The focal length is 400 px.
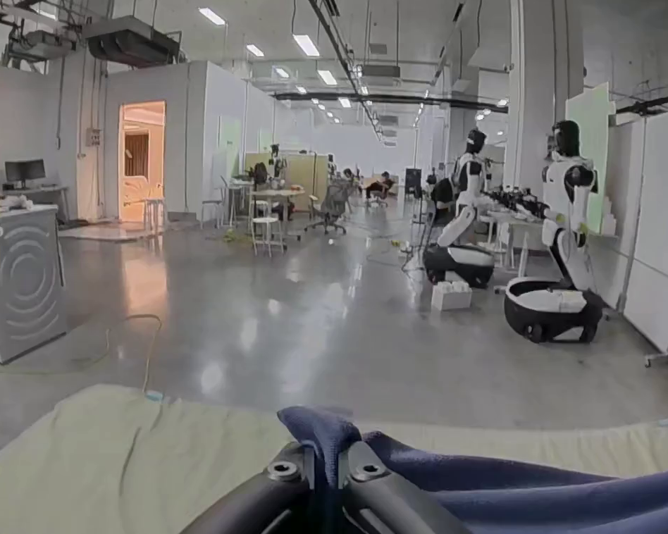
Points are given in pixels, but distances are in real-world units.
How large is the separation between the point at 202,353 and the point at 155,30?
237.20 inches

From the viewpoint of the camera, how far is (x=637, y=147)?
2716mm

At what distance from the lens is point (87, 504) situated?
1.794 ft

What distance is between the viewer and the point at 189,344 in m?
2.34

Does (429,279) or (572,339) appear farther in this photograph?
(429,279)

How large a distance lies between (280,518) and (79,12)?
806.7cm

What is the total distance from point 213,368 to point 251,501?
7.132ft

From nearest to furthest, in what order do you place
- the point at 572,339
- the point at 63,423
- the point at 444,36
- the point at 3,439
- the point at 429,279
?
the point at 63,423, the point at 3,439, the point at 572,339, the point at 429,279, the point at 444,36

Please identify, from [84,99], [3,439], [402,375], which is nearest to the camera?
[3,439]

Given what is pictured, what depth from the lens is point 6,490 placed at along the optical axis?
515 mm

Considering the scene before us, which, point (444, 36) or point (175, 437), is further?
point (444, 36)

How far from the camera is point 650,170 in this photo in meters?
2.52

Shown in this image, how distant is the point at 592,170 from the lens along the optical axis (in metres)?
2.26

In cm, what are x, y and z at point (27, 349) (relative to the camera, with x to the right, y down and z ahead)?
(-179.7, 48.4, 187.1)

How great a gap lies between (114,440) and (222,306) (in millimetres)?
2363

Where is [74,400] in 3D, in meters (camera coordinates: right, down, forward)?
(-0.667, 0.344, 0.855)

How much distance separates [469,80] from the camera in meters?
6.62

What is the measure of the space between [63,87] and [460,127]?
23.396ft

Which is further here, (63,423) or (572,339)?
(572,339)

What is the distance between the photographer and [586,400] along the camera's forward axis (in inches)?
70.22

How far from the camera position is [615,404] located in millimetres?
1715

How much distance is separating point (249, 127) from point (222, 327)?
17.872 feet

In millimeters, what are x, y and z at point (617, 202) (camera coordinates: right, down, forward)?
(2633, -602, 3104)
